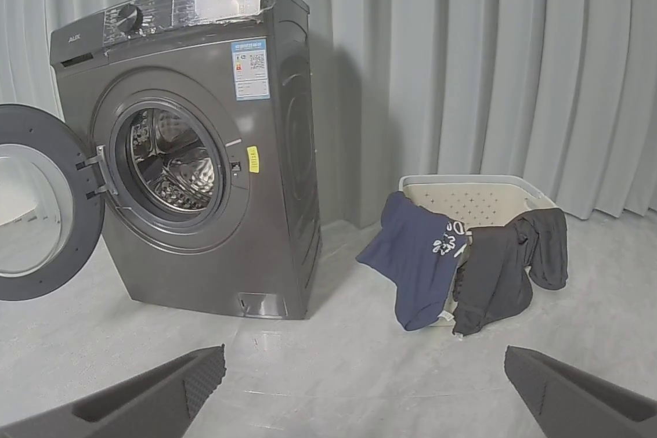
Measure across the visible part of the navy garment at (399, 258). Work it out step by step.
Physical size: about 20.4 cm
Edges: (369, 243), (450, 285)
Size in pixels = sqrt((450 - 369)^2 + (285 - 243)^2) = 91 px
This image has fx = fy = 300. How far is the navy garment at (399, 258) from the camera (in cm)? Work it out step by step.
Depth = focal length * physical size / size in pixels = 300 * 20.4 / 91 = 67.3 cm
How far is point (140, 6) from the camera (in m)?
0.460
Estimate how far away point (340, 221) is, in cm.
133.1
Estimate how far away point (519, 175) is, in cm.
119.6
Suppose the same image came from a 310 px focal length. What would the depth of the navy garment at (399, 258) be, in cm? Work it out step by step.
Depth = focal length * physical size / size in pixels = 310 * 20.4 / 91 = 69.5 cm
